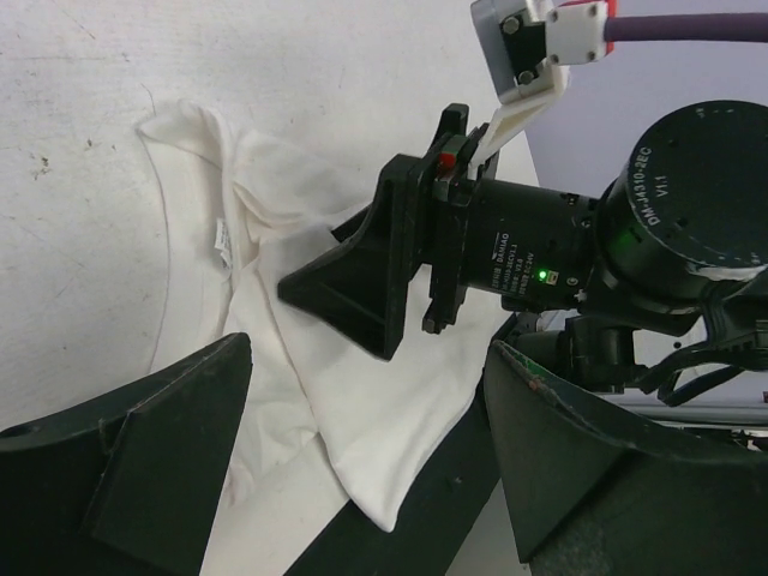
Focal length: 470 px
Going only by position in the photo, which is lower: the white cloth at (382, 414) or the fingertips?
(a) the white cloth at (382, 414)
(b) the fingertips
(a) the white cloth at (382, 414)
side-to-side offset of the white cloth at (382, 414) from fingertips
Right: 0.004 m
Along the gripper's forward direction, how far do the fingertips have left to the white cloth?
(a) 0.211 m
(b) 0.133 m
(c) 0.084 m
(c) 0.084 m
